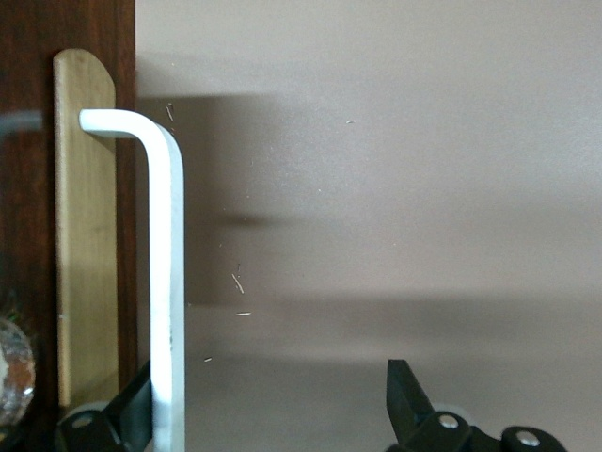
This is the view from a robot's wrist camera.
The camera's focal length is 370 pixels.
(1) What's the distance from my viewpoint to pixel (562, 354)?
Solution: about 26.6 cm
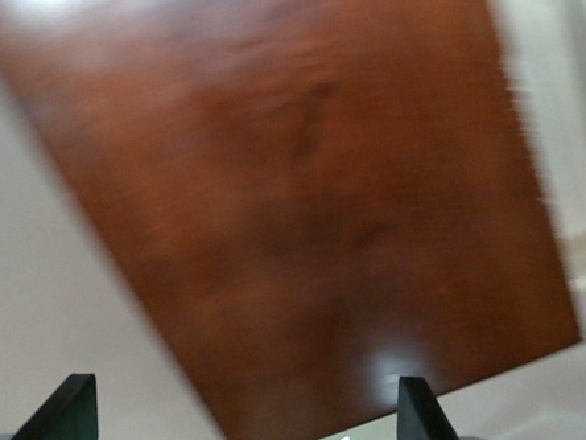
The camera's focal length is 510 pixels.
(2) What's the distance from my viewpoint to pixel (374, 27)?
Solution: about 25.8 cm
